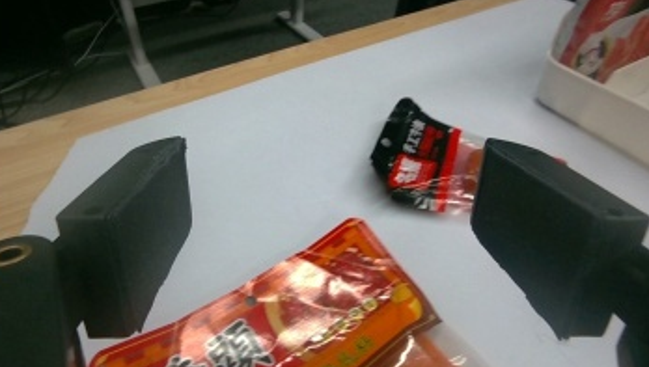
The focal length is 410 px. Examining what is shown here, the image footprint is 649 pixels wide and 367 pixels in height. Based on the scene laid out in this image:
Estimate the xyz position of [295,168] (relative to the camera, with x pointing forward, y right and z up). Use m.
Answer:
(0.342, -0.025, 0.013)

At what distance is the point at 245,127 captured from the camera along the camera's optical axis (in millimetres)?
375

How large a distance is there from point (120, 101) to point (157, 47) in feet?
5.060

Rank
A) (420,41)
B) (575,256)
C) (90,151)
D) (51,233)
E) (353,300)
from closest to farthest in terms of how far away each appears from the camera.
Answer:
(575,256) → (353,300) → (51,233) → (90,151) → (420,41)

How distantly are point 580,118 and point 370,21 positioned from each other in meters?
1.794

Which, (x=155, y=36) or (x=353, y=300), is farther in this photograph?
(x=155, y=36)

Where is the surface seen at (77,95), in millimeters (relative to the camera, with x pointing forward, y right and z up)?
(1491, -944, 335)

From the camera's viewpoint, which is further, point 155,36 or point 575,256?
point 155,36

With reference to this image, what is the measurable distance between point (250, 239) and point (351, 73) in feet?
0.813

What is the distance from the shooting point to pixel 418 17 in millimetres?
612

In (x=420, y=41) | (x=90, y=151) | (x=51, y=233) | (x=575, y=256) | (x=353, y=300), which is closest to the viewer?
(x=575, y=256)

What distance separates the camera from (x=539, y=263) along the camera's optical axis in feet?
0.280

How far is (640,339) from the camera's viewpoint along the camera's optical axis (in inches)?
2.63

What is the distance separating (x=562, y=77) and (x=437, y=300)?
0.266 m

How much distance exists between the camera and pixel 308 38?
1.828 m

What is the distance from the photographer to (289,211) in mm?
308

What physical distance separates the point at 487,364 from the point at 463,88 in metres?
0.301

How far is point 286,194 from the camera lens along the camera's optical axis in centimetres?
31.9

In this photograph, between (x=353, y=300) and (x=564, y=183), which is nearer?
(x=564, y=183)

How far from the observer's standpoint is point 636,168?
370 mm

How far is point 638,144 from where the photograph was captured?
36.2 cm

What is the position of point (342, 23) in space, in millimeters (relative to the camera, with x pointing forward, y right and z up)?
(1999, 86, 795)

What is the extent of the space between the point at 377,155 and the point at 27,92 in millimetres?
1684
